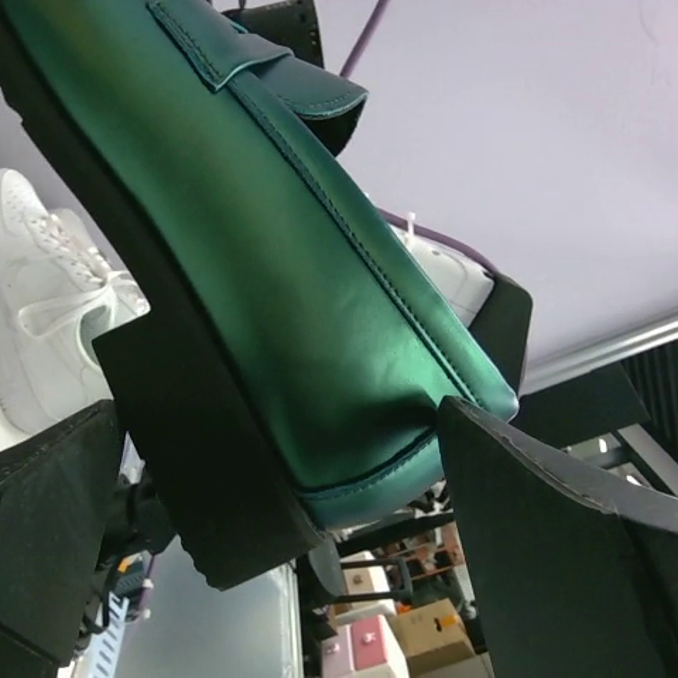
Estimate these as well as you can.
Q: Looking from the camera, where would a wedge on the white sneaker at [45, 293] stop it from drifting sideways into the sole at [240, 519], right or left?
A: right
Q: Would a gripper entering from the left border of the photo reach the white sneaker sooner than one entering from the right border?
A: yes
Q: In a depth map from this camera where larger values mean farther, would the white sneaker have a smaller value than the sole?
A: no
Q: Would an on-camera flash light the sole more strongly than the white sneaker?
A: yes
